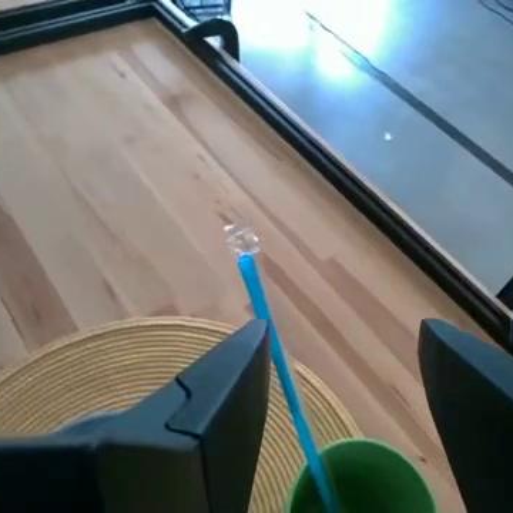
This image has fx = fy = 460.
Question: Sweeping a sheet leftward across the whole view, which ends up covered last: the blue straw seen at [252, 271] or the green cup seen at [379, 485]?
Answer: the blue straw

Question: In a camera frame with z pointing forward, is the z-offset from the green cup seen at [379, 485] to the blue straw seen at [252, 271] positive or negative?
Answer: negative

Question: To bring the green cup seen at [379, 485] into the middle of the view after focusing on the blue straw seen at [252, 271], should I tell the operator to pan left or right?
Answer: right

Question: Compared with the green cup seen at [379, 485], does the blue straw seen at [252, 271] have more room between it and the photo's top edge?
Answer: no

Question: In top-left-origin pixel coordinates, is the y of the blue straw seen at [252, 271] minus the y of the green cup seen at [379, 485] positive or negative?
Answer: negative

